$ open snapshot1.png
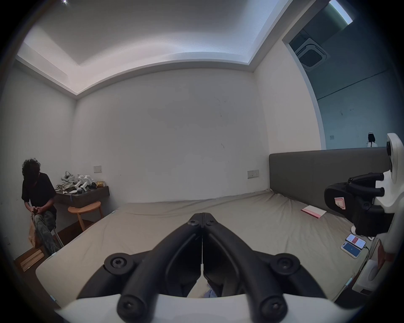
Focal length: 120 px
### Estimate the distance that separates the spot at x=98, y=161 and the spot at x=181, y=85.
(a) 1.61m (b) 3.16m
(a) 1.61m

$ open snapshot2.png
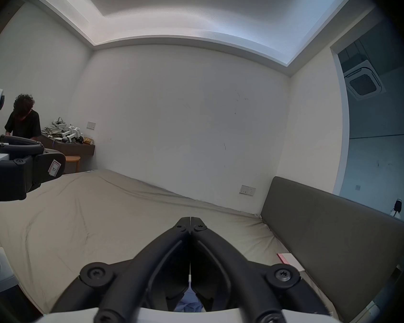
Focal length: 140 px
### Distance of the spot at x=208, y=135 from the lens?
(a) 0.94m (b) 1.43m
(b) 1.43m

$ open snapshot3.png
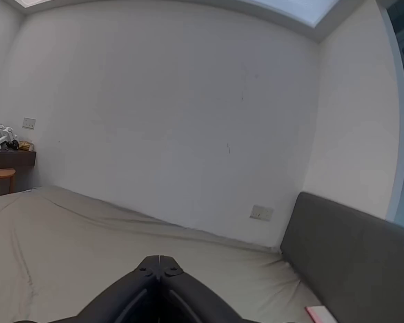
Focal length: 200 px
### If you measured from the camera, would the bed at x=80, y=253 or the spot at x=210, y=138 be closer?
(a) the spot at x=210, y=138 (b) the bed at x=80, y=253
(b) the bed at x=80, y=253

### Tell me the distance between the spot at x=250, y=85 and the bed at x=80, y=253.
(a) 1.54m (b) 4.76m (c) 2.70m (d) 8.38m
(a) 1.54m

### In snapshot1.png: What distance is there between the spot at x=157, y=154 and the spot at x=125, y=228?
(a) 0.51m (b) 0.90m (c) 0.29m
(b) 0.90m

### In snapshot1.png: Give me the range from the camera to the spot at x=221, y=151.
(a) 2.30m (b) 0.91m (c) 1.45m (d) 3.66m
(c) 1.45m

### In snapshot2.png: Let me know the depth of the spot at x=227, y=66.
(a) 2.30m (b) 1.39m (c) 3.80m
(b) 1.39m

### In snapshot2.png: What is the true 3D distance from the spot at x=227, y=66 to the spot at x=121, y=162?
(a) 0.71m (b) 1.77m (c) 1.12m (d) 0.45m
(b) 1.77m

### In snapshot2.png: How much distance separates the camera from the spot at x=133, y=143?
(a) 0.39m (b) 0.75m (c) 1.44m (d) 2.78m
(c) 1.44m

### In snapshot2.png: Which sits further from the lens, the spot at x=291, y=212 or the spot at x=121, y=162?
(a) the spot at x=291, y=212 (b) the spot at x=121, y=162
(b) the spot at x=121, y=162

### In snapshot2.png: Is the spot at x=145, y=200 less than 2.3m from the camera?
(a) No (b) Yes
(b) Yes

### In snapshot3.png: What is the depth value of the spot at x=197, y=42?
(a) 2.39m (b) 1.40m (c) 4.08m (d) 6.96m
(b) 1.40m

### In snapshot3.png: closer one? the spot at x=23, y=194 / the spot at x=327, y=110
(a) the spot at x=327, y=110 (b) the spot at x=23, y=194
(b) the spot at x=23, y=194

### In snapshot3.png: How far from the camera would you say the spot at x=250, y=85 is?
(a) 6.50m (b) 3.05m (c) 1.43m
(c) 1.43m

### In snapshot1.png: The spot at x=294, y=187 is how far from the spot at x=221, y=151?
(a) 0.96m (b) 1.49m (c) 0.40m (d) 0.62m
(a) 0.96m

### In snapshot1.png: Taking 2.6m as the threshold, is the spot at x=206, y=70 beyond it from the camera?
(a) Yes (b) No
(b) No

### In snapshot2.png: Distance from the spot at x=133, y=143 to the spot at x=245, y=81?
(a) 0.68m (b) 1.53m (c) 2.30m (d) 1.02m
(b) 1.53m

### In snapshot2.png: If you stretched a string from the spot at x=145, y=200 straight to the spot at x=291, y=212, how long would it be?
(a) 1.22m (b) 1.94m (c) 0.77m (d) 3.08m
(a) 1.22m

